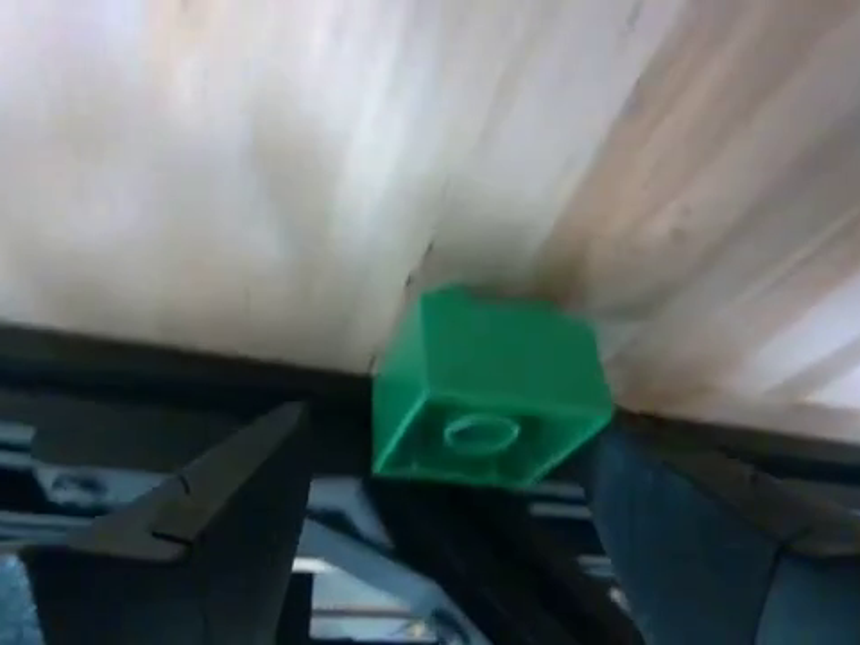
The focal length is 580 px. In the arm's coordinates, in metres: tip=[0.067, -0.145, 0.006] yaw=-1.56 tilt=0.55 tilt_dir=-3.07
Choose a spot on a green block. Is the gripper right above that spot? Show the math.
Green block: at (490, 389)
Where the gripper would land: (440, 430)
Error right in the image ≈ 0.004 m
Error up in the image ≈ 0.025 m
Image right, in the arm's axes = (cos(yaw), sin(yaw)) = (cos(-1.56), sin(-1.56)) = (0.011, -1.000)
Image up, in the arm's axes = (-sin(yaw), cos(yaw)) = (1.000, 0.011)
Move = error right · image right + error up · image up = 0.004 · (0.011, -1.000) + 0.025 · (1.000, 0.011) = (0.025, -0.004) m
Target = tip + move = (0.067, -0.145) + (0.025, -0.004) = (0.092, -0.149) m
Length of the move = √(0.025² + (-0.004)²) = 0.025 m
Lined up (within 0.02 m)? 0.025 ≥ 0.02, so no
